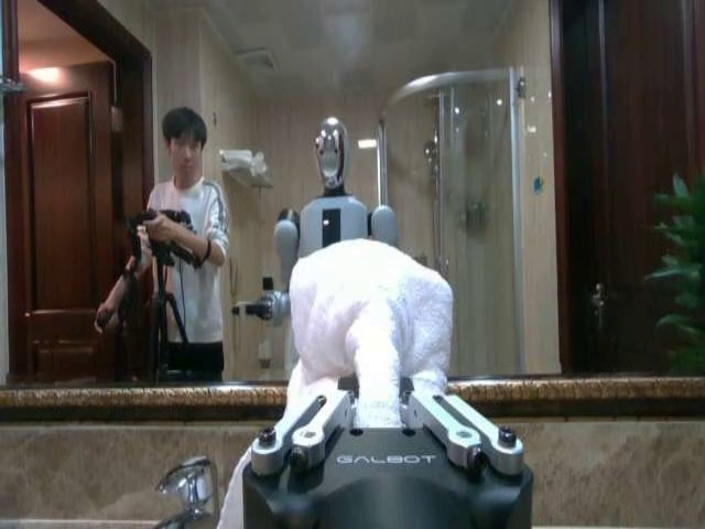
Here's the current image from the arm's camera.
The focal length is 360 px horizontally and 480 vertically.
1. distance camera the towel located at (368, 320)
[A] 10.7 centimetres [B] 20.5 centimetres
B
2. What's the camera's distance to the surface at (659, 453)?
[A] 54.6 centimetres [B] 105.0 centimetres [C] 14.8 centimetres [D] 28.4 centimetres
A
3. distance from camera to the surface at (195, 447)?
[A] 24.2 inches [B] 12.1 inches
A
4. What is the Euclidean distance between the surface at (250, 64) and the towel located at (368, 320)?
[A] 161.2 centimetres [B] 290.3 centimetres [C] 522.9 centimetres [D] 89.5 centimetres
B
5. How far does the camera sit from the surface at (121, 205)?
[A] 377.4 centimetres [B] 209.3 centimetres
B
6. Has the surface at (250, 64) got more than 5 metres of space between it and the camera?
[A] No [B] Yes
A
